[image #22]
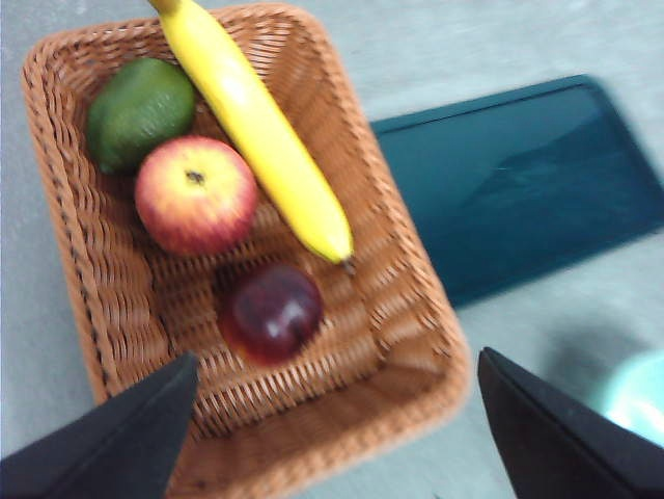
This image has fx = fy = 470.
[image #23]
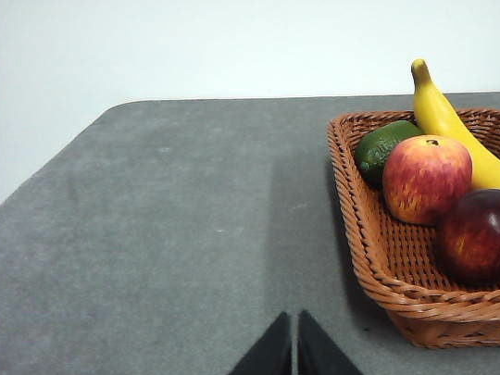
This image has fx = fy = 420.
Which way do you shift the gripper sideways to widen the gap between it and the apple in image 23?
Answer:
Left
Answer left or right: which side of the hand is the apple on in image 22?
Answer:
Left
